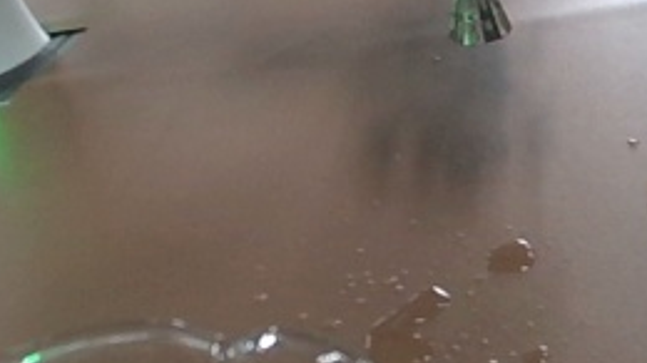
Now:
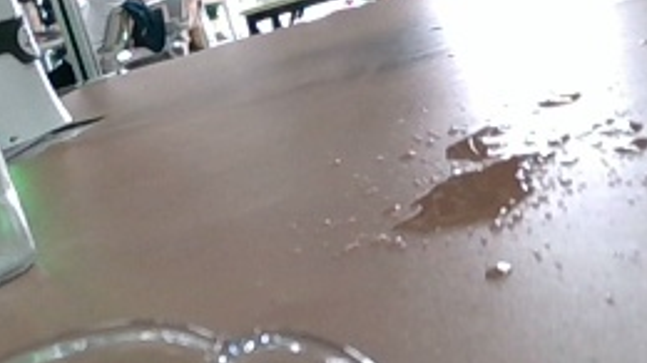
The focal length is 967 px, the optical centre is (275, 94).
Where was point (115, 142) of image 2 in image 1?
[80, 108]
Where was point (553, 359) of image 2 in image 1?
out of view
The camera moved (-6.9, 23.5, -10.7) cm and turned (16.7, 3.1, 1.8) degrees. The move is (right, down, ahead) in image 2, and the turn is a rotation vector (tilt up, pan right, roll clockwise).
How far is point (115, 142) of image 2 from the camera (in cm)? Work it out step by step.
Match in image 1: (80, 108)
Lens distortion: small
Corrected for the turn = (80, 108) rotated by (-16.7, -3.1, -1.8) degrees = (19, 409)
Parallax in y = 409 − 142 = 267 px
Pixels from centre = 409 − 94 = 315 px
Depth = (focal length × move down − pixels from centre × move ahead) ÷ parallax = (967 × 23.5 − 315 × (-10.7)) ÷ 267 = (22724.5 − (-3370.5)) ÷ 267 = 26095 ÷ 267 = 97.7 cm
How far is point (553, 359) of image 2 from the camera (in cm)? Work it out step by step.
Match in image 1: out of view, so can't triangulate
Depth by eye ≈ 28.4 cm
